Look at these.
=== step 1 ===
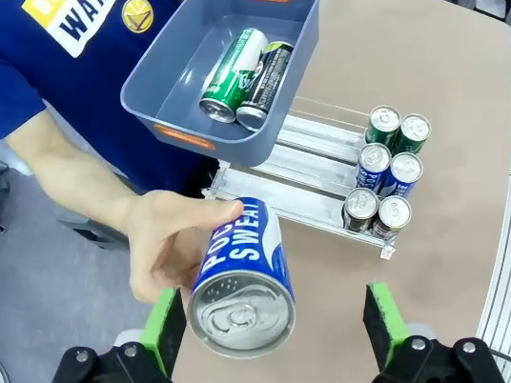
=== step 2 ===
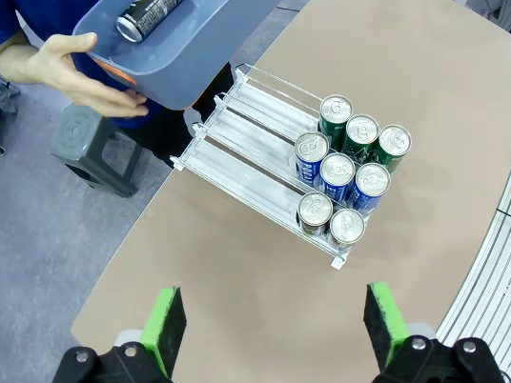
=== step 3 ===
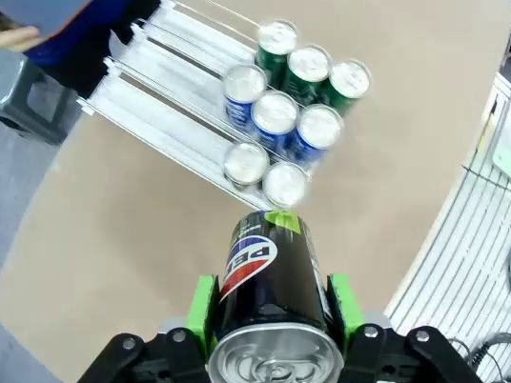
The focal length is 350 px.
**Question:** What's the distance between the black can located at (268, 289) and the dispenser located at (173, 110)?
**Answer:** 44.9 centimeters

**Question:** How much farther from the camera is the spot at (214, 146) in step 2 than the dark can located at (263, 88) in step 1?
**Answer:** 27.9 centimeters

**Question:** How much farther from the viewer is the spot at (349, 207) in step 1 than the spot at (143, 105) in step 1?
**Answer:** 8.2 centimeters

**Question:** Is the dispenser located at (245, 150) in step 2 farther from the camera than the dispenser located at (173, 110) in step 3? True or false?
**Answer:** true

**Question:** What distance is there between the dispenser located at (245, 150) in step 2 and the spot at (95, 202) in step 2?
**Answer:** 133.6 centimeters

